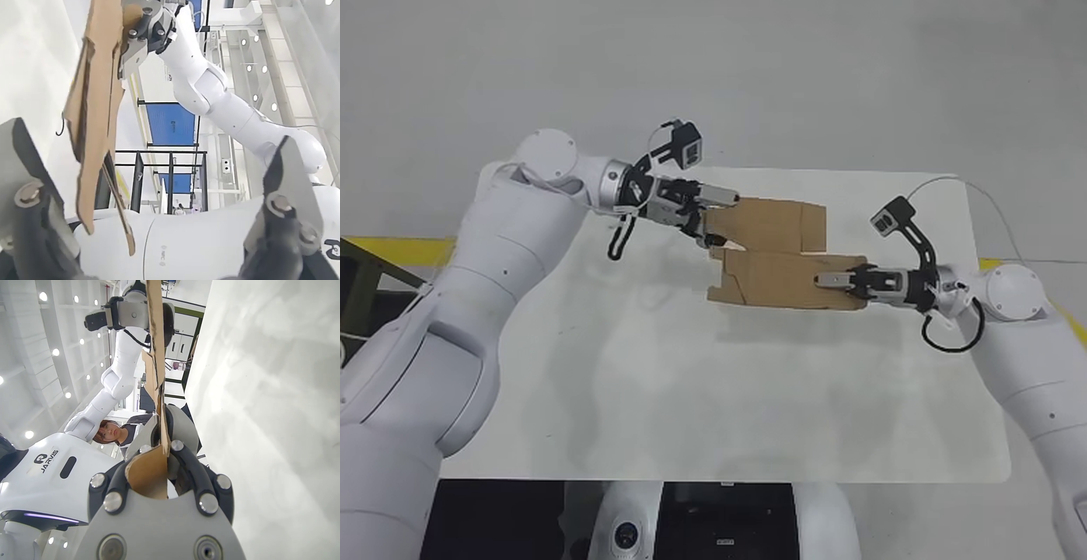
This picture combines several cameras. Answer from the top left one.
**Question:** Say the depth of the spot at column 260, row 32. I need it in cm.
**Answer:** around 600.9cm

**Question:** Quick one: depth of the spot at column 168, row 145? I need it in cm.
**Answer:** around 465.3cm

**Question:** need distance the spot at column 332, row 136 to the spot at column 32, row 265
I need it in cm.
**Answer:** around 549.5cm

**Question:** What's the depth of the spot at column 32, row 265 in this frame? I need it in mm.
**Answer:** around 67mm

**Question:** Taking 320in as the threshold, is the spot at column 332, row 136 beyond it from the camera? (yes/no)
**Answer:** no

